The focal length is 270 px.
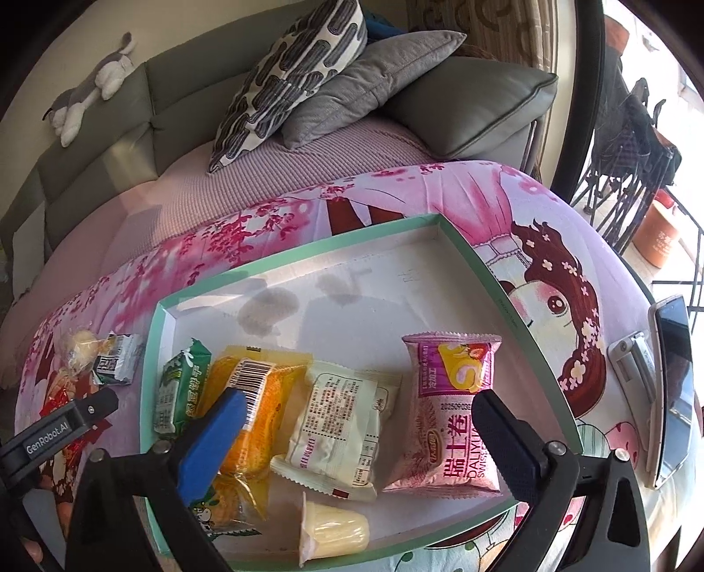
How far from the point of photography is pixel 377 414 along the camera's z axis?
152 mm

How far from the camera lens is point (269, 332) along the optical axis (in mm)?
213

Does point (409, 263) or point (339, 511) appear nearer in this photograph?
point (339, 511)

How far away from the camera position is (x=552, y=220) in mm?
252

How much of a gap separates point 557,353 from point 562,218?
0.20m

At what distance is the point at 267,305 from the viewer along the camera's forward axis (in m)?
0.23

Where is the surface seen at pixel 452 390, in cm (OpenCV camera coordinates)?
(5.1, 4.3, 13.4)

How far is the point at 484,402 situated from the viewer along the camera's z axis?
0.09 metres

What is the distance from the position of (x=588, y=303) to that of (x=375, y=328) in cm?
20.7

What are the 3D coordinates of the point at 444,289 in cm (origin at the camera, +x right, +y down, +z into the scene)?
(7.3, -1.8, 21.7)

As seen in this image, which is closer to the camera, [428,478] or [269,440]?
[428,478]

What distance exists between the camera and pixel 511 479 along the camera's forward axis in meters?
0.07

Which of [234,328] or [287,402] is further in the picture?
[234,328]

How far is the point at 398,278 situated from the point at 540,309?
5.08 inches

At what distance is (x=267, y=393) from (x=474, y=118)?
46.6 centimetres

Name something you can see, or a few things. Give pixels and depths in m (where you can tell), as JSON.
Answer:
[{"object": "plush cat", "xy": [88, 88]}, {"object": "pink swiss roll pack", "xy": [453, 414], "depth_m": 0.127}, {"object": "green biscuit pack", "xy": [181, 387], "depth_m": 0.154}, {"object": "shallow green-rimmed white box", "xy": [467, 251], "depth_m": 0.209}, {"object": "pale cream pack", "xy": [339, 418], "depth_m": 0.151}, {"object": "orange cake pack", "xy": [264, 396], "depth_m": 0.144}]

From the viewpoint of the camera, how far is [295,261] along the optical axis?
0.23 meters

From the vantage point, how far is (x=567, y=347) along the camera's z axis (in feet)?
0.55
